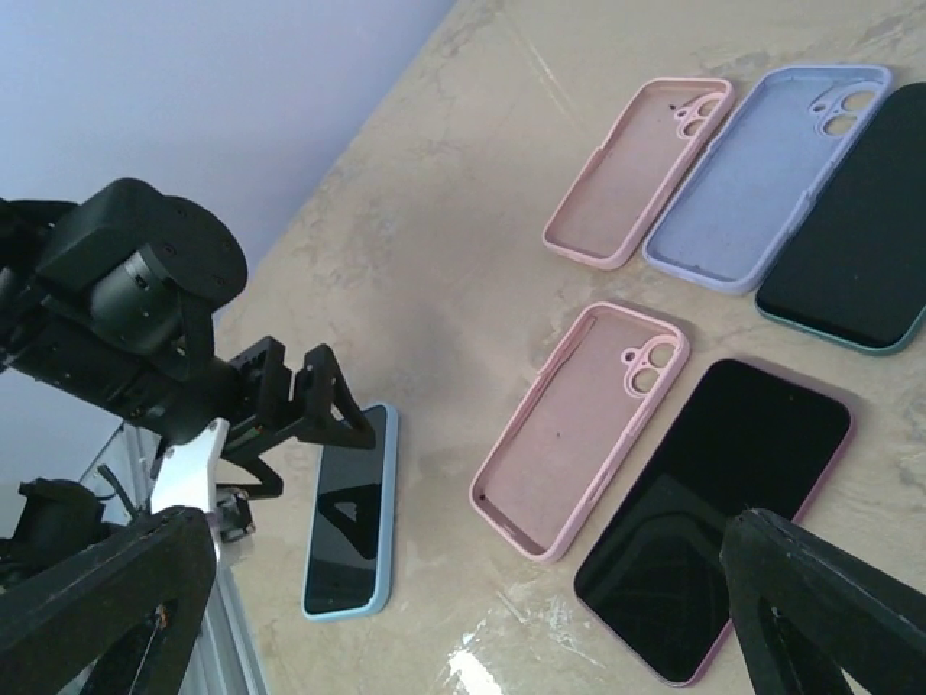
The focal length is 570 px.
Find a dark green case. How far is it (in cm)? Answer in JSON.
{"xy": [852, 217], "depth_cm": 28.2}
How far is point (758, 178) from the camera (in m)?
0.332
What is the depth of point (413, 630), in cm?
34.3
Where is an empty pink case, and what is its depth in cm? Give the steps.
Pixel: (631, 174)
Opposite edges: (573, 260), (697, 78)
Size in the image = sqrt((697 - 573)^2 + (260 - 78)^2) = 220 px
Actual size ≈ 16.0 cm
Distance = focal length * actual size / size in the image = 570 * 16.0 / 220 = 41.5 cm
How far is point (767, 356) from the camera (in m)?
0.286
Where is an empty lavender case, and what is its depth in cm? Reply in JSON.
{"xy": [767, 174], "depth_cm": 33.0}
